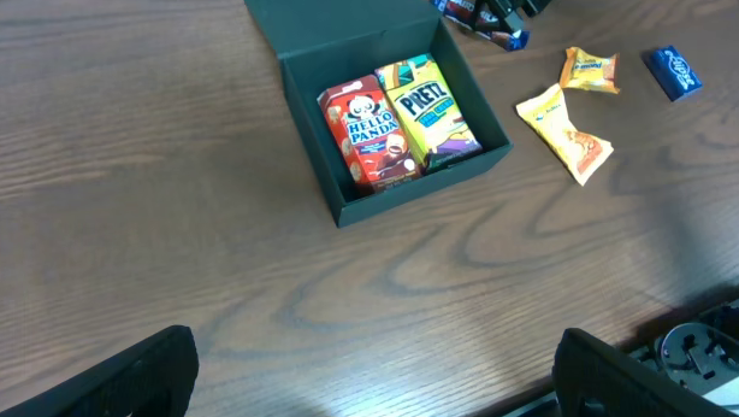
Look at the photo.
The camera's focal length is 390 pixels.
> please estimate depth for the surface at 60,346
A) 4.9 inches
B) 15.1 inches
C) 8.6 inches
B
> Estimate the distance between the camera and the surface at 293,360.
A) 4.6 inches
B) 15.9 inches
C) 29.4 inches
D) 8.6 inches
B
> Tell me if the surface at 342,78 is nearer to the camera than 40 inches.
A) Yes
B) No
A
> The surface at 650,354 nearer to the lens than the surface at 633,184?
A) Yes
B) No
A
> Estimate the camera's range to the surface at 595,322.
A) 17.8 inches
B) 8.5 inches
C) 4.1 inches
A
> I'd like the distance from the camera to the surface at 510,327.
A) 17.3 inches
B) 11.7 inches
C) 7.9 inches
A
